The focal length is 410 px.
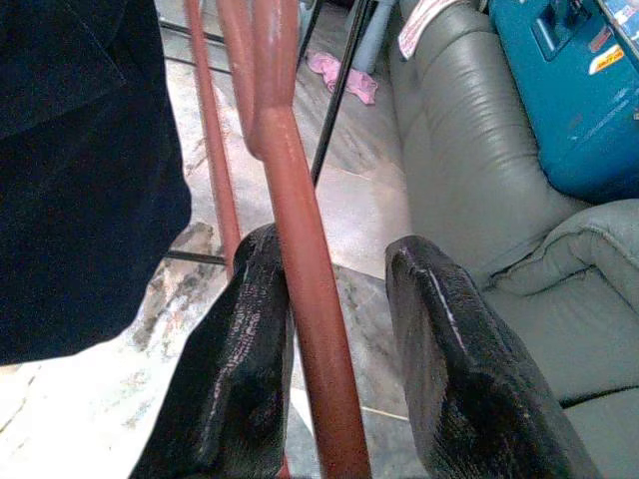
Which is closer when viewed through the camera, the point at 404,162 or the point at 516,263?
the point at 516,263

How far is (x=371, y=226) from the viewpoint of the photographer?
3.462ft

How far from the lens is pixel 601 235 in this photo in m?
0.51

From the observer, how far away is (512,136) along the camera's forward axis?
2.300ft

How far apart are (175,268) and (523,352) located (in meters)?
0.85

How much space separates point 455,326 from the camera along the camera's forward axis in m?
0.06

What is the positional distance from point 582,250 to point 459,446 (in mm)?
575

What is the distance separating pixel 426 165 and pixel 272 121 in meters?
0.90

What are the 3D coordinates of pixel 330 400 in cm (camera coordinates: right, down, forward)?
(0.2, 2.9, 7.2)

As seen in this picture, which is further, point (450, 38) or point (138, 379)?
point (450, 38)

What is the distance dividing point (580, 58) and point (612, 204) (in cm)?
23.7

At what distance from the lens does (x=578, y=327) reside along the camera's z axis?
550mm

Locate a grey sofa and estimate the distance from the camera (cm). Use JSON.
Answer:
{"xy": [479, 159], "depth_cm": 73.5}

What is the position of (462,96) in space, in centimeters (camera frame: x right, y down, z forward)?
(29.4, -28.7, 82.9)

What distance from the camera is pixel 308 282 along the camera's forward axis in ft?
0.24

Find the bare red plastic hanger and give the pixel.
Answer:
[301, 259]

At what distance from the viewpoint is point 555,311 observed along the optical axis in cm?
58.8

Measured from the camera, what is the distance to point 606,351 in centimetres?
51.2

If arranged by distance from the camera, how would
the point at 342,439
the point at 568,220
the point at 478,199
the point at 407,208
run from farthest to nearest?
the point at 407,208 > the point at 478,199 > the point at 568,220 > the point at 342,439
